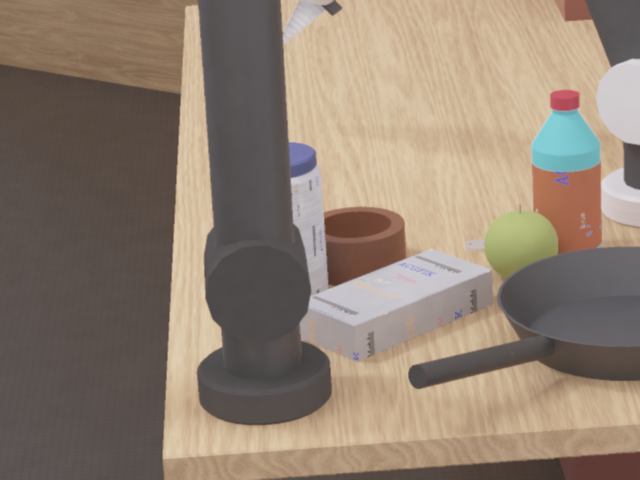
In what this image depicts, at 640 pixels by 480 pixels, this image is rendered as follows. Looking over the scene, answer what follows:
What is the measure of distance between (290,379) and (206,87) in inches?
10.81

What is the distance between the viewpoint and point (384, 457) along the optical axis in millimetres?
1981

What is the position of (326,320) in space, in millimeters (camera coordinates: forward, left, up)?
(2149, -6, -76)

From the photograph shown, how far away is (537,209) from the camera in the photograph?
7.590 feet

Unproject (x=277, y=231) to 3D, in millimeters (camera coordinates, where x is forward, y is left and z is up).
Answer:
(1982, 37, 7)

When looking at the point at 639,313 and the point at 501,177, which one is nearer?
the point at 639,313

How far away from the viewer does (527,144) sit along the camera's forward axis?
105.35 inches

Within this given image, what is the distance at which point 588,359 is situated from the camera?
204.4 cm

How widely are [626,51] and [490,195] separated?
25.2 centimetres

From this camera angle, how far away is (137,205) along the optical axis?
188.85 inches

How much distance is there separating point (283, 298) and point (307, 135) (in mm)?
794

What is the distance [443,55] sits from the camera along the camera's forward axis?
3.03 m

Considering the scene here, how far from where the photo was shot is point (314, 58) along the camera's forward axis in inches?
120.19

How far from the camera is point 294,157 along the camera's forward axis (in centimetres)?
221.8

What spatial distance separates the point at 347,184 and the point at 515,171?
19.2 centimetres

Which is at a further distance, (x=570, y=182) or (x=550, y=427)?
(x=570, y=182)

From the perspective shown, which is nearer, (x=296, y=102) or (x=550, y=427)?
(x=550, y=427)
